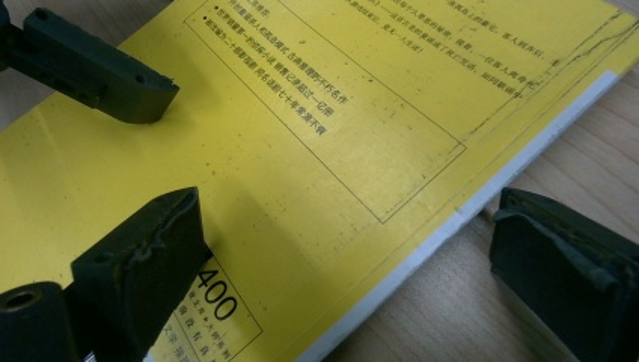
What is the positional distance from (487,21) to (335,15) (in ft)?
0.161

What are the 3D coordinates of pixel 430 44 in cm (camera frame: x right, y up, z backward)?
(3.3, 4.0, -9.6)

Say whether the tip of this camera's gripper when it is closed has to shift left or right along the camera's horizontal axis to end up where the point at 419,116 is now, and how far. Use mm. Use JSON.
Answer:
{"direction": "right", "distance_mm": 19}

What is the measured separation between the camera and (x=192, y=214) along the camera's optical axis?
0.077m

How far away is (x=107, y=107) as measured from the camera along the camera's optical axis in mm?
107

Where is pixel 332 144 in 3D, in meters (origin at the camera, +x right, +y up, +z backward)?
(0.004, 0.010, -0.092)

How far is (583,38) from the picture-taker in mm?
88

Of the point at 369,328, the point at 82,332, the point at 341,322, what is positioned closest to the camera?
the point at 82,332

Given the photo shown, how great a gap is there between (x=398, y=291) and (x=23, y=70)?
137 mm

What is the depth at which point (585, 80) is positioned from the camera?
0.085 metres

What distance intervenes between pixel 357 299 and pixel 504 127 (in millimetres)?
58

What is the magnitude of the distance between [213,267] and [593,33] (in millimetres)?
120

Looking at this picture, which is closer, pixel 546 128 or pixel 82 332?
pixel 82 332

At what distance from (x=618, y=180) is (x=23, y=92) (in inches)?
10.10

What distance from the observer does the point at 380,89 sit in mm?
95

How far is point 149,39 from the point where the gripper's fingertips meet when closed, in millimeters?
96

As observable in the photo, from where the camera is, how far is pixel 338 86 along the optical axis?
0.098m

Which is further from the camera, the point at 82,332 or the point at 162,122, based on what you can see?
the point at 162,122

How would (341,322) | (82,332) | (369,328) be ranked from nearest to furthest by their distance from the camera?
(82,332), (341,322), (369,328)

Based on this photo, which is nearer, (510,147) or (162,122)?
(510,147)

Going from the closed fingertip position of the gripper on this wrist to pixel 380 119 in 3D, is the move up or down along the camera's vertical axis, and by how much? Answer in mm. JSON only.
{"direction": "up", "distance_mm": 24}

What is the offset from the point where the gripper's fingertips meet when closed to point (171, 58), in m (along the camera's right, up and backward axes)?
(-0.062, 0.051, -0.006)

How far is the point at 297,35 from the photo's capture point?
0.351 ft

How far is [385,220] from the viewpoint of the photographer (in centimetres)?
8.2

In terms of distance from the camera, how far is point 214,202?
0.094 meters

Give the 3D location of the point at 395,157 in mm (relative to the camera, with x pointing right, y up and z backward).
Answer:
(21, 6, -87)

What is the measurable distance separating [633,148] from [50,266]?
189 mm
